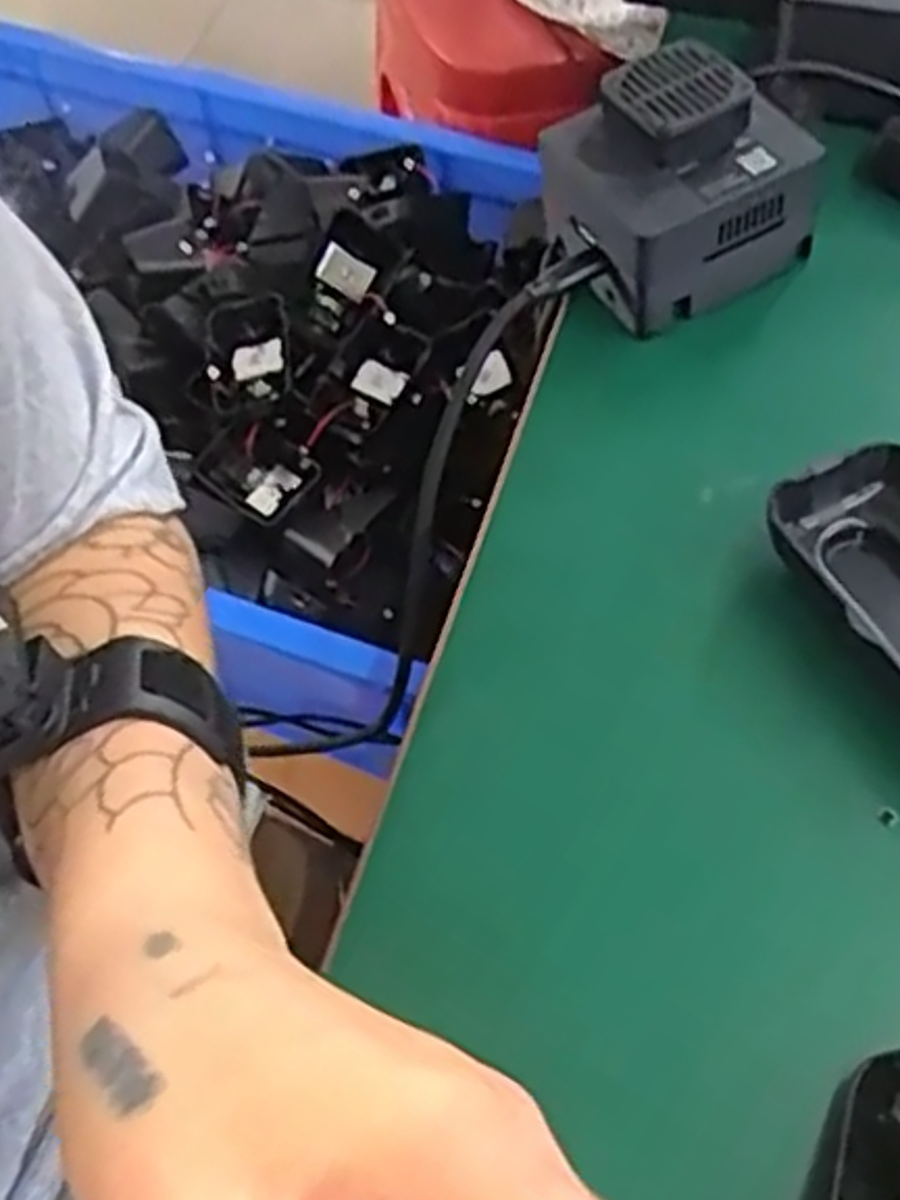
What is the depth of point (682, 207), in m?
0.396
